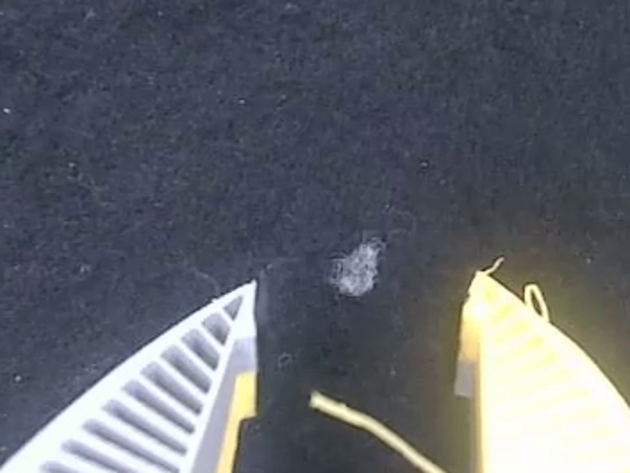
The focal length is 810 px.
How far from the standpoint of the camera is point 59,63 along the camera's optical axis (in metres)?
0.153

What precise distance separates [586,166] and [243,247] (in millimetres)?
83

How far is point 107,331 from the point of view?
0.155 metres

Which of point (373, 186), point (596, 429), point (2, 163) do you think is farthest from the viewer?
point (373, 186)

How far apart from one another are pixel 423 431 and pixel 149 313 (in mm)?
63

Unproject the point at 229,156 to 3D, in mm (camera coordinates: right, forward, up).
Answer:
(-17, 162, 16)

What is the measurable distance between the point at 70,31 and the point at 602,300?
0.129 metres

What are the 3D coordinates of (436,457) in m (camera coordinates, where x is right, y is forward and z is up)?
(0.026, 0.174, -0.047)

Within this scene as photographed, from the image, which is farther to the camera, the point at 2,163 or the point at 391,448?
the point at 391,448

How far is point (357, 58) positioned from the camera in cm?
17.0

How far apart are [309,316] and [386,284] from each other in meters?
0.018

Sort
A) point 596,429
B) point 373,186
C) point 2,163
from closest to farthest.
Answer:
1. point 596,429
2. point 2,163
3. point 373,186

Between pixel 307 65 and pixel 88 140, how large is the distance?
0.046m

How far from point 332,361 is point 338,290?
1.5cm

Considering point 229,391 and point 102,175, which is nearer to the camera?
point 229,391

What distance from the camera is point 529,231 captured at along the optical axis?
18.2cm

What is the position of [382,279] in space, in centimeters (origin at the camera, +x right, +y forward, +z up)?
(1.4, 17.1, -0.9)

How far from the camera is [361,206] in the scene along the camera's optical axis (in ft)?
0.557

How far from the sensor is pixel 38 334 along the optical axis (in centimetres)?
15.1

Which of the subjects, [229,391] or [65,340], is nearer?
[229,391]

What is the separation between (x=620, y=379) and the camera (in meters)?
0.189

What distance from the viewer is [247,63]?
163 mm

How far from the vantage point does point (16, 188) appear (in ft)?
0.493
